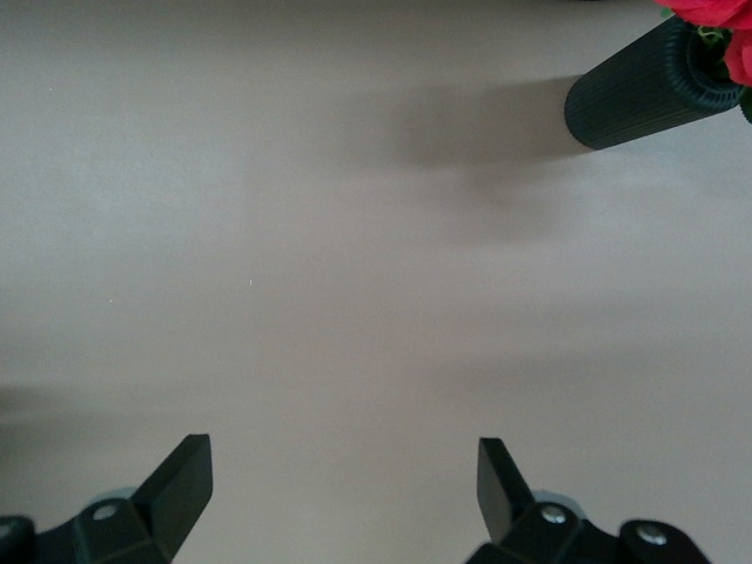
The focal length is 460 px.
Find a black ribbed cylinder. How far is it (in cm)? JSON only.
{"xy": [651, 88], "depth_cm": 41.6}
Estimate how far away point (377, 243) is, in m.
0.572
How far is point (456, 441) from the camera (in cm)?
60.8
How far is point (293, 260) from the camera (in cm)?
56.8
